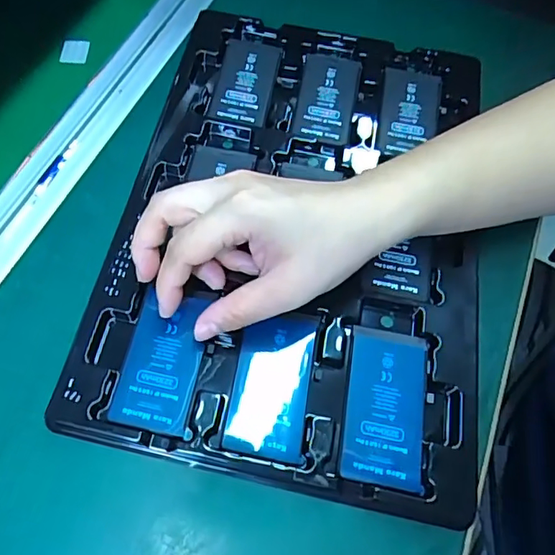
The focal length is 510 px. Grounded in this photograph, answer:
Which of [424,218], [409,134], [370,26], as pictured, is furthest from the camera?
[370,26]

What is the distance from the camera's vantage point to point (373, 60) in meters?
0.395

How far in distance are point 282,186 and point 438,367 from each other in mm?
137

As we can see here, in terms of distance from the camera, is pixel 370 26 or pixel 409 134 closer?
pixel 409 134

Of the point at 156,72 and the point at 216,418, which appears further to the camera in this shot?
the point at 156,72

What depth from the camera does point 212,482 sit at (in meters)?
0.272

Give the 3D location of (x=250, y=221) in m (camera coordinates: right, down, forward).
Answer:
(-0.014, -0.028, 0.249)

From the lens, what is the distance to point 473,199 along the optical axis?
0.302 metres

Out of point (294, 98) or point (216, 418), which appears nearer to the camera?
point (216, 418)

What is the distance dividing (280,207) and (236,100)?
0.513 feet

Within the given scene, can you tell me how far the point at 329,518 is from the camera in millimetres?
275

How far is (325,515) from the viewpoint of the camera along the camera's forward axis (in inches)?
10.83

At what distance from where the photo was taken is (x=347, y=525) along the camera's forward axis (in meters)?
0.275

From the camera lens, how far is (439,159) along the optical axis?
0.963 ft

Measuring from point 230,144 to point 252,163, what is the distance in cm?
2.5

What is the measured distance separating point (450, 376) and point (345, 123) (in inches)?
7.56

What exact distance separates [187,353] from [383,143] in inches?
8.08

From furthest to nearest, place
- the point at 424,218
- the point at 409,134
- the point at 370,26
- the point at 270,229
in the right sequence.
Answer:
the point at 370,26 > the point at 409,134 > the point at 424,218 > the point at 270,229

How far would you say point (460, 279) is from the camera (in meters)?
0.323

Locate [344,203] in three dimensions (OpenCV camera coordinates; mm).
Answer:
(35, -39, 269)

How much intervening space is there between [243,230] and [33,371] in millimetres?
151

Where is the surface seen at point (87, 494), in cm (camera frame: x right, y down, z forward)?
(-10.0, 11.3, 26.5)

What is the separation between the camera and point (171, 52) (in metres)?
0.395
